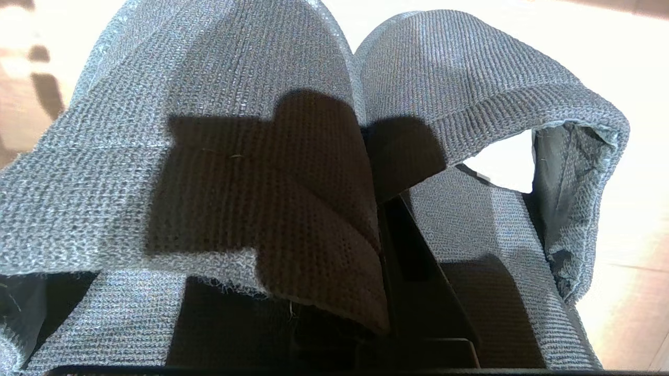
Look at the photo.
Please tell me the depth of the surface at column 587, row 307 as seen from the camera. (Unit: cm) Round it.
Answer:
Maybe 51 centimetres.
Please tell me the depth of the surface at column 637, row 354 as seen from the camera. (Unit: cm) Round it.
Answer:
Maybe 54 centimetres.
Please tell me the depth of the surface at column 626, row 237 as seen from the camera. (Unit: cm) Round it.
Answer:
Maybe 47 centimetres.
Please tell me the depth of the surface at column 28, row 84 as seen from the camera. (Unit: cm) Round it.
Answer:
Maybe 43 centimetres.
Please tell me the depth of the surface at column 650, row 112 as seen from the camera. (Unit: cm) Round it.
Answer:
Maybe 41 centimetres.
